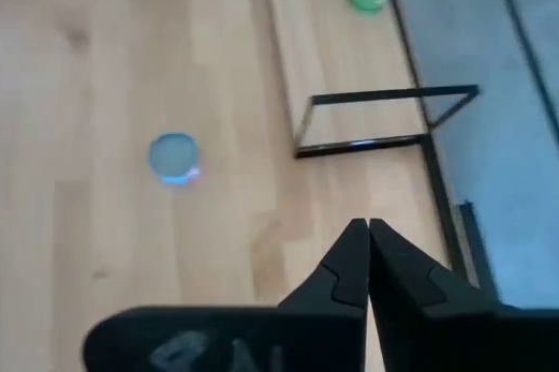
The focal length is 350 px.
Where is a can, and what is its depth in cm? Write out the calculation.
Location: (173, 151)
Edge pixels: (148, 158), (197, 158)
Apparent size = 197 - 148 = 49 px
Real size ≈ 6.3 cm
Distance = focal length * real size / apparent size = 350 * 6.3 / 49 = 45.0 cm
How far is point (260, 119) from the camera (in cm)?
52.9
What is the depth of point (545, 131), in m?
1.722
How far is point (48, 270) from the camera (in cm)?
42.0
